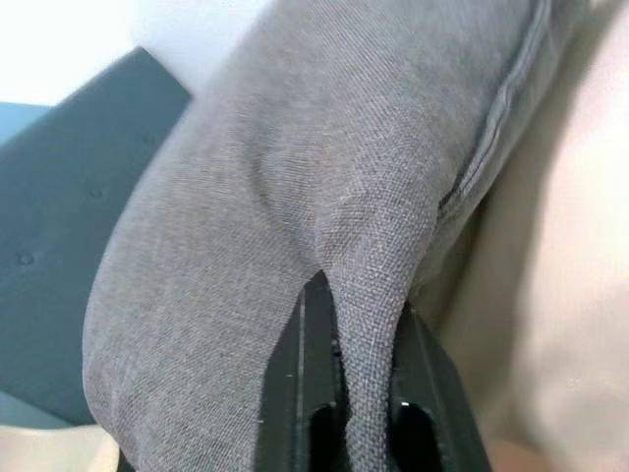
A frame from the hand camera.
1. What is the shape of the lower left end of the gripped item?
Rounded and bulging
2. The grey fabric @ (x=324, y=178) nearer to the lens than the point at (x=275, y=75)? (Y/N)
Y.
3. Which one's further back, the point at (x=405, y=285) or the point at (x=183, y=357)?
The point at (x=183, y=357).
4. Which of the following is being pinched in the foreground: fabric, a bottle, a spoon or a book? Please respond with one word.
Fabric
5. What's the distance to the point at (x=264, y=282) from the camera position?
11.9cm.
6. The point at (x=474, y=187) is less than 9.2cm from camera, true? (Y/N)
N.
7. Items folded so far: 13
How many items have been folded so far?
13 items
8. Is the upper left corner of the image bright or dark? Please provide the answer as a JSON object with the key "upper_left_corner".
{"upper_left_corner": "bright"}
